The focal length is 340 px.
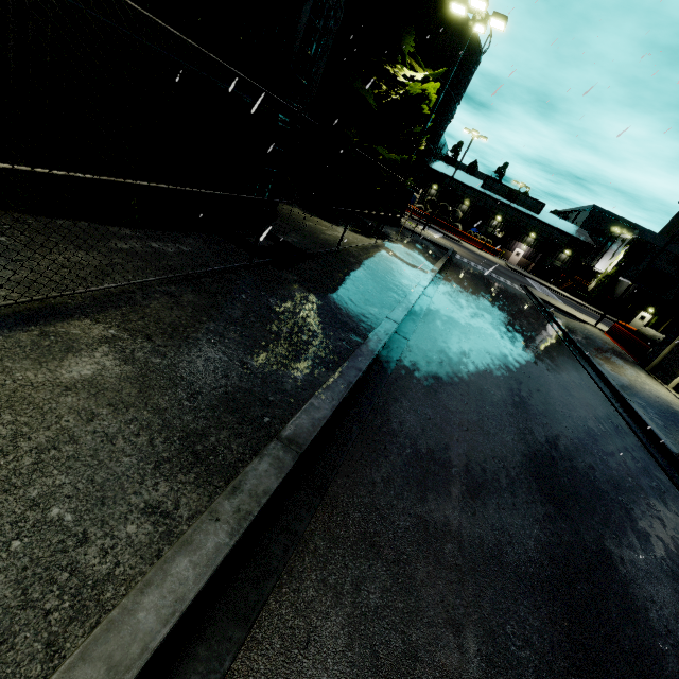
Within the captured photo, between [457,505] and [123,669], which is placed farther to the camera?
[457,505]

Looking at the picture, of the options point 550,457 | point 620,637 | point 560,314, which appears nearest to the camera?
point 620,637

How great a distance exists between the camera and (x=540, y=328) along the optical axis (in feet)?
56.1

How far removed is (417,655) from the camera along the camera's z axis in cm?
261

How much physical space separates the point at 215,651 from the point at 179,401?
2298mm

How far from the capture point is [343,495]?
3553mm

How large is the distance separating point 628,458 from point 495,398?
11.3ft

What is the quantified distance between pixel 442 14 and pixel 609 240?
54039 mm

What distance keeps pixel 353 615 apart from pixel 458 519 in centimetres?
183

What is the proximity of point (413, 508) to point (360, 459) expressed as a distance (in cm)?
78

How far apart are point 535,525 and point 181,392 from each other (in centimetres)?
475

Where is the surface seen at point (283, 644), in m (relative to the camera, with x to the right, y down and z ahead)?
(-0.38, 2.09, 2.32)

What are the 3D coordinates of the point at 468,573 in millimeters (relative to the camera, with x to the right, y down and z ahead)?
(1293, 2346, 3404)

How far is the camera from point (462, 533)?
12.5 ft

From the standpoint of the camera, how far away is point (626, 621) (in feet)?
12.3

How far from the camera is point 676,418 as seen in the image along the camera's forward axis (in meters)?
13.0

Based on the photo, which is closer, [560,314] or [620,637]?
[620,637]

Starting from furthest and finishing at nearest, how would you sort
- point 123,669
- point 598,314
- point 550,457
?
point 598,314
point 550,457
point 123,669

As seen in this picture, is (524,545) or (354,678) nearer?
(354,678)

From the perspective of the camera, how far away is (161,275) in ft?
18.2

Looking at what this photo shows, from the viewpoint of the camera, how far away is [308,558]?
113 inches

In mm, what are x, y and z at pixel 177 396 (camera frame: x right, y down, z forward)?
(-1798, 631, 3773)

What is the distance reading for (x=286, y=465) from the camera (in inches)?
126
